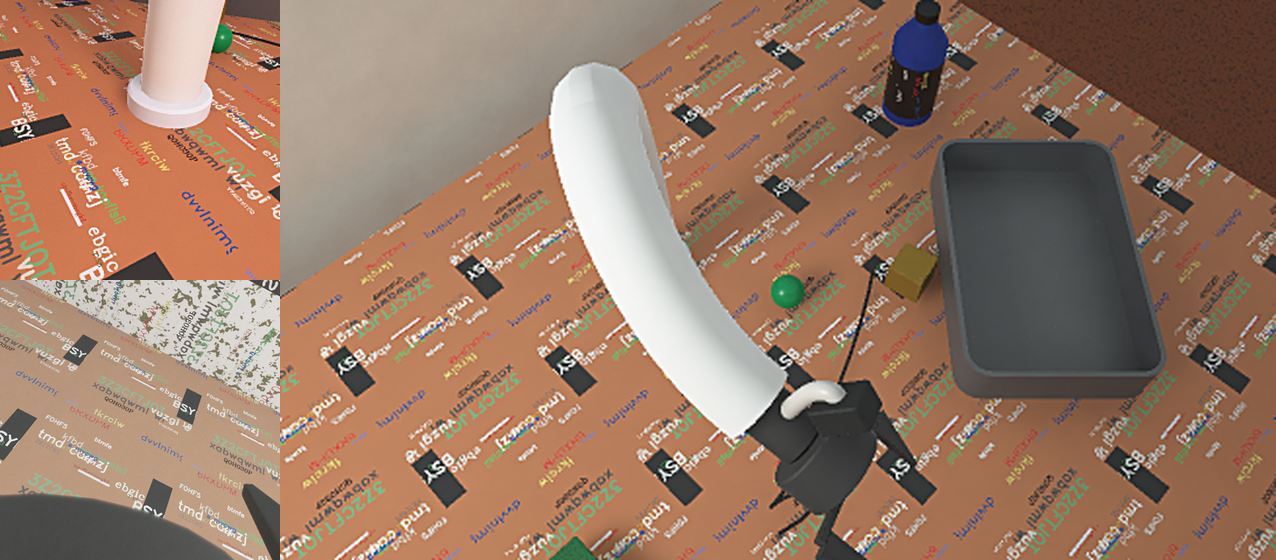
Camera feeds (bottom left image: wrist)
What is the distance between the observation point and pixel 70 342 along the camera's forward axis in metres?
0.47

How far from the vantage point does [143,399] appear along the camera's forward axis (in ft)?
1.48

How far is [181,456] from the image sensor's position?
0.41 m

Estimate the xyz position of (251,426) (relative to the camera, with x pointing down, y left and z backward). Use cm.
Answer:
(1.0, -16.1, -49.3)

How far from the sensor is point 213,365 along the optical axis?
51.9 cm

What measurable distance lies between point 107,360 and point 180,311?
12.4cm

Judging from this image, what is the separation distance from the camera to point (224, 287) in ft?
1.44

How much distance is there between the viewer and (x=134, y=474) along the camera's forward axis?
1.229ft

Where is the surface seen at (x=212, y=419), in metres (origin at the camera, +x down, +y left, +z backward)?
(0.000, -0.102, -0.474)

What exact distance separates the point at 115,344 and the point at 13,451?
0.24 m

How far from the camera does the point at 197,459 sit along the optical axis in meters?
0.42

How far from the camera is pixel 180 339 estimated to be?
507 mm

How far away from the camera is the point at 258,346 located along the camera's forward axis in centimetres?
47.6

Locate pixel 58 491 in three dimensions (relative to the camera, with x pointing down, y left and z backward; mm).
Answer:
(71, 81, -331)
